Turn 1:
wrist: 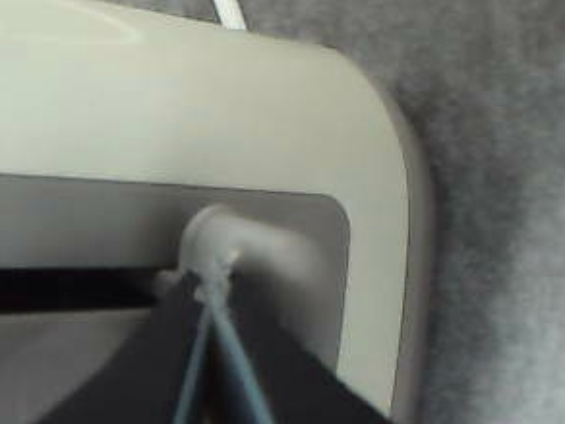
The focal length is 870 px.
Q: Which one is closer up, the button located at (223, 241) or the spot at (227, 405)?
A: The spot at (227, 405).
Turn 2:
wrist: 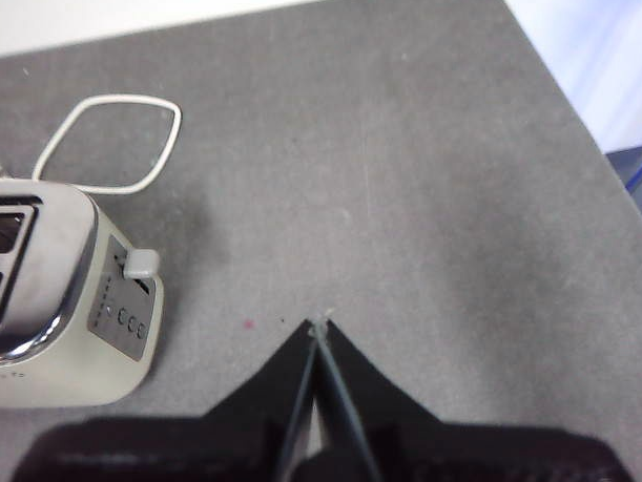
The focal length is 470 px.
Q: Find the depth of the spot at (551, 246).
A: About 535 millimeters.
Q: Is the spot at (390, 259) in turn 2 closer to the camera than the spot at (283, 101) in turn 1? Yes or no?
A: No.
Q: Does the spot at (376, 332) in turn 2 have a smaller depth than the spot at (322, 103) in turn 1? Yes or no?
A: No.
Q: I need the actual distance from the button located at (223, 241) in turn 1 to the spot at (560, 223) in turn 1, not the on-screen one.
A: About 83 millimeters.
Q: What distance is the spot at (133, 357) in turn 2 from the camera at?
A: About 438 millimeters.
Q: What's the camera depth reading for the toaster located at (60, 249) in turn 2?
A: About 359 millimeters.
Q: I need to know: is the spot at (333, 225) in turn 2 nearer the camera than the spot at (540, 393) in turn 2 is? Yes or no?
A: No.
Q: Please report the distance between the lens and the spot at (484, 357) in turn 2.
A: About 481 millimeters.
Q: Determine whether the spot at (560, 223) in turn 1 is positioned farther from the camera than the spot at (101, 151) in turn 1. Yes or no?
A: Yes.
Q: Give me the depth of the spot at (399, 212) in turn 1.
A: About 189 millimeters.
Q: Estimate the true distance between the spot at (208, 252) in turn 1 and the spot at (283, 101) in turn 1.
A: About 39 millimeters.
